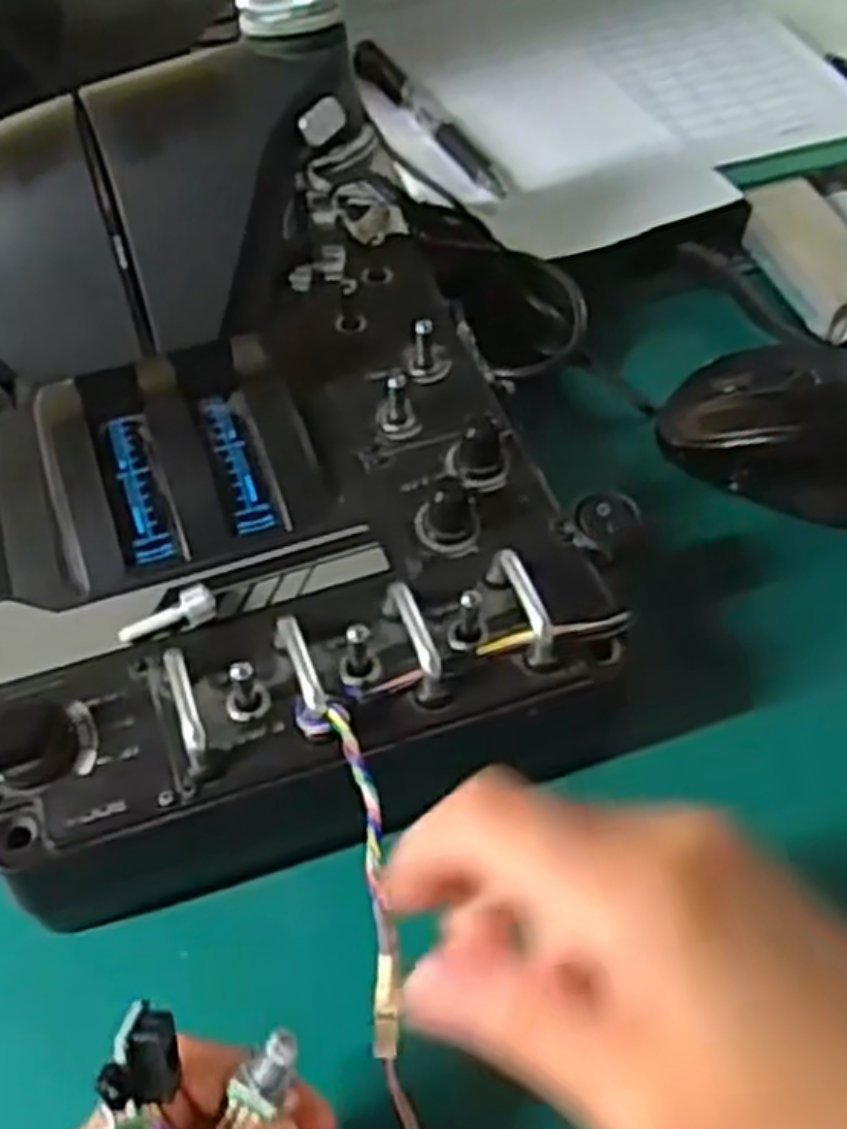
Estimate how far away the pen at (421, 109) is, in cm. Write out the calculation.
Edges: (354, 49), (508, 190)
Actual size parallel to the image plane: about 9.4 cm
Size in pixels = sqrt((508 - 354)^2 + (190 - 49)^2) = 209 px
Focal length: about 1080 px
Distance from the camera = focal length * actual size / size in pixels = 1080 * 9.4 / 209 = 48.6 cm
